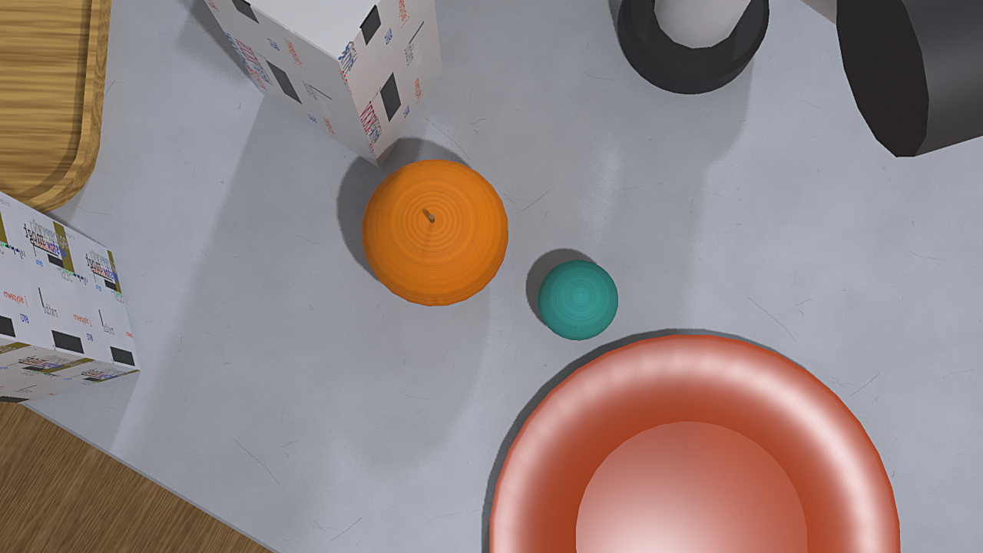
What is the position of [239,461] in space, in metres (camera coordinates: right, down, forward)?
(-0.136, 0.099, 0.680)

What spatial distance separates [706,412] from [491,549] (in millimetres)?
136

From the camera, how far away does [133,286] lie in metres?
0.692

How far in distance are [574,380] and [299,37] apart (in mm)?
252

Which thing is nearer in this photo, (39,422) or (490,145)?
(490,145)

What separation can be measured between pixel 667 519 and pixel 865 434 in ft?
0.372

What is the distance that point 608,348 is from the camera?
0.689 meters

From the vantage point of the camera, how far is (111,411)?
683 mm

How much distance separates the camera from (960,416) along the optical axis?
684 millimetres

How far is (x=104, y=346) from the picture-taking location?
2.058ft

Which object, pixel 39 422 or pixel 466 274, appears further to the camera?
pixel 39 422

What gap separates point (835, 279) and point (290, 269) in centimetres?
29.9

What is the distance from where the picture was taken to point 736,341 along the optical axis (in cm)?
67.4

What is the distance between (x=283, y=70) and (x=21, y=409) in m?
0.835

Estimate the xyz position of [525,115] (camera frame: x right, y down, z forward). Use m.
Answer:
(0.019, -0.090, 0.706)

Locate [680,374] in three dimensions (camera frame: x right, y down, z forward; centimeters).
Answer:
(10.1, 5.2, 67.5)

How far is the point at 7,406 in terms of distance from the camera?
1.302 meters

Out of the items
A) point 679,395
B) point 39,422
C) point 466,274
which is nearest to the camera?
point 466,274

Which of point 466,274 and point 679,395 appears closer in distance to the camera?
point 466,274

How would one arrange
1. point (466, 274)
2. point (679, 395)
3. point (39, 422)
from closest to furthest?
point (466, 274)
point (679, 395)
point (39, 422)

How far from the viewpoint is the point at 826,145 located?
2.312 ft

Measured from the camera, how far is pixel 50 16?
0.710m

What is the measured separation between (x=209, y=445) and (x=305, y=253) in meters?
0.116
